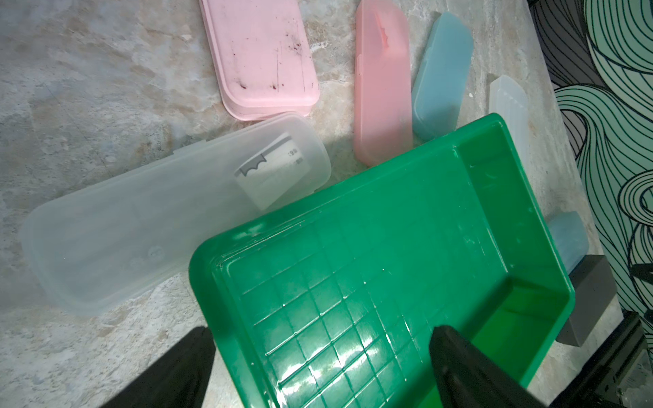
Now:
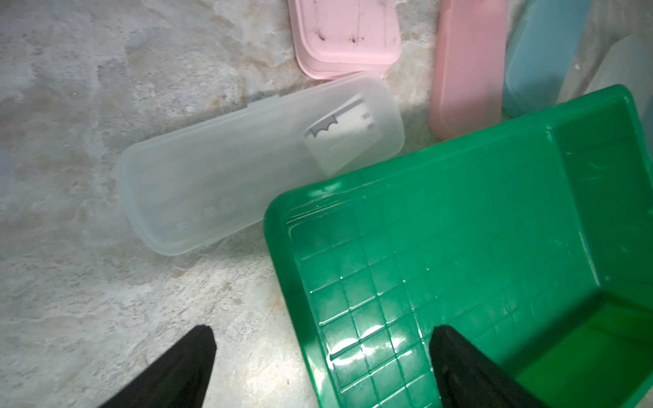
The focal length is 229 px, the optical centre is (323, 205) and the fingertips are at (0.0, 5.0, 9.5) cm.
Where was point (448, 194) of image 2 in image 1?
[375, 214]
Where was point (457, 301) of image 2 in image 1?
[394, 307]
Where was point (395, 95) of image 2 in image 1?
[321, 129]
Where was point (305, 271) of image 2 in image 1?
[247, 305]
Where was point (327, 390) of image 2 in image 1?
out of view
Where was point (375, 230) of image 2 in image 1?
[311, 255]
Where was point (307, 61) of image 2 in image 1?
[233, 106]
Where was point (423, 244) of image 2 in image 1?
[356, 261]
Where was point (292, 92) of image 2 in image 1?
[221, 135]
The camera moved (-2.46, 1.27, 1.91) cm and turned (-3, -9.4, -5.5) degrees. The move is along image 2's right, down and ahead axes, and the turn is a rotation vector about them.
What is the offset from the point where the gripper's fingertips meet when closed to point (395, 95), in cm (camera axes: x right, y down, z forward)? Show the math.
Match in image 1: (321, 129)
Lens distortion: small
With the camera's turn undone = (321, 129) rotated by (3, 9.4, 5.5) degrees = (367, 116)
Disparity in x = 367 − 395 = -28 px
Pixels from centre = 367 − 323 = 44 px
Depth = (focal length × move right − pixels from centre × move ahead) ÷ disparity = (229 × (-2.46) − 44 × 1.91) ÷ (-28) = (-563.34 − 84.04) ÷ (-28) = -647.38 ÷ (-28) = 23.1 cm
Right of the camera ≈ 7.3 cm
Down from the camera ≈ -10.4 cm
From the fingertips = (right, down, depth) − fingertips = (7.3, -10.4, 23.1) − (0.0, 5.0, 9.5) = (7.3, -15.4, 13.6) cm
If I closed now, would that point be between the fingertips? no
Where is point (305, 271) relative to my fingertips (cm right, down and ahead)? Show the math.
Match in image 1: (247, 305)
Lens distortion: small
With the camera's turn undone = (247, 305) rotated by (3, 9.4, 5.5) degrees = (280, 282)
Disparity in x = 280 − 305 = -25 px
Pixels from centre = 280 − 323 = -43 px
Depth = (focal length × move right − pixels from centre × move ahead) ÷ disparity = (229 × (-2.46) − (-43) × 1.91) ÷ (-25) = (-563.34 − (-82.13)) ÷ (-25) = -481.21 ÷ (-25) = 19.2 cm
Right of the camera ≈ -1.5 cm
Down from the camera ≈ 5.2 cm
From the fingertips = (right, down, depth) − fingertips = (-1.5, 5.2, 19.2) − (0.0, 5.0, 9.5) = (-1.5, 0.2, 9.7) cm
If I closed now, would that point be between the fingertips? no
